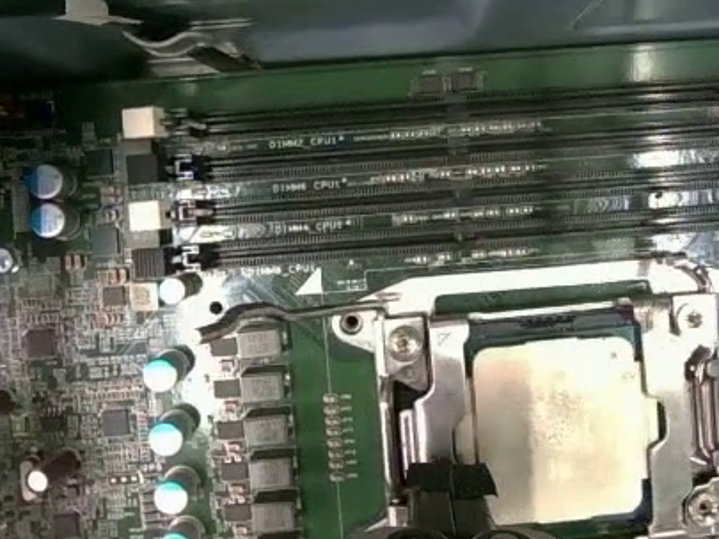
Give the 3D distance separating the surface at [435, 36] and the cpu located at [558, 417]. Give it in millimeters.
around 95 mm
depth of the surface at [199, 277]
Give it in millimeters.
around 175 mm
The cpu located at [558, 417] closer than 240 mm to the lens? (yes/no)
yes
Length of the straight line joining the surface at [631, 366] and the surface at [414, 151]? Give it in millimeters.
around 73 mm
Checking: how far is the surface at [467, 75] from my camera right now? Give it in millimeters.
around 168 mm
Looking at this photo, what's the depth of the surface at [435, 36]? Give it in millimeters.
around 162 mm
